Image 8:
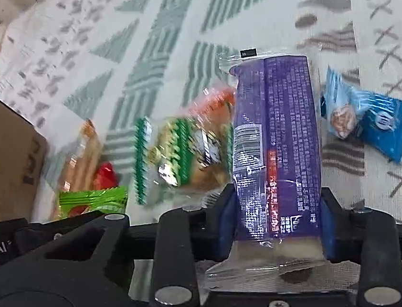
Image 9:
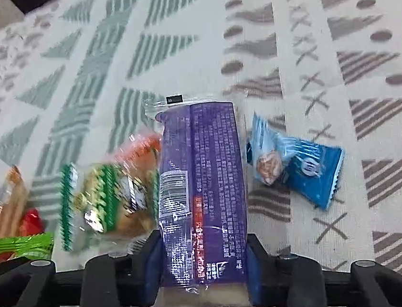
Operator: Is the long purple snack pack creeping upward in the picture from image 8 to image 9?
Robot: No
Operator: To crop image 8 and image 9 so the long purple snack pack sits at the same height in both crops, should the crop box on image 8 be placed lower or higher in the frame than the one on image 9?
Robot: Higher
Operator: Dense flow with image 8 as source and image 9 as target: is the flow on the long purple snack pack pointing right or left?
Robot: Left
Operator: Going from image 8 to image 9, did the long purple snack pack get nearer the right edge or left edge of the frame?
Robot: Left edge
